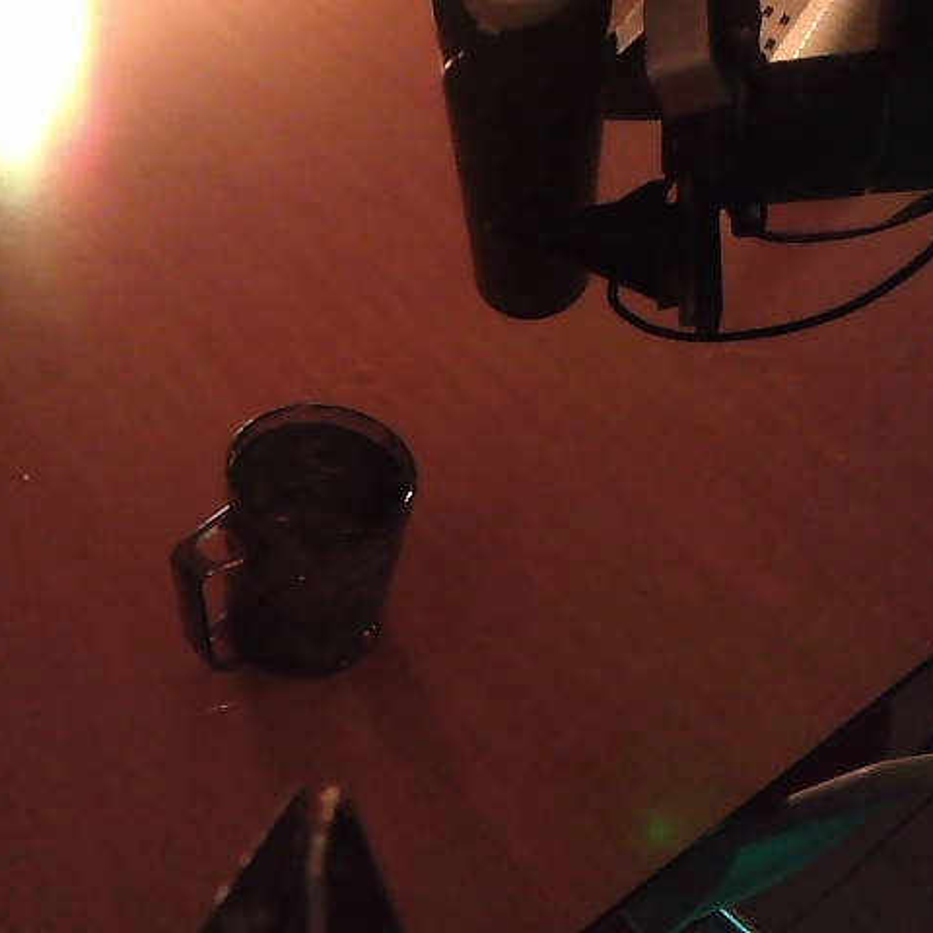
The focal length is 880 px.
- How far away from the fingertips is the cup? Measure in centimetres. A rough figure will do.
- around 29 centimetres
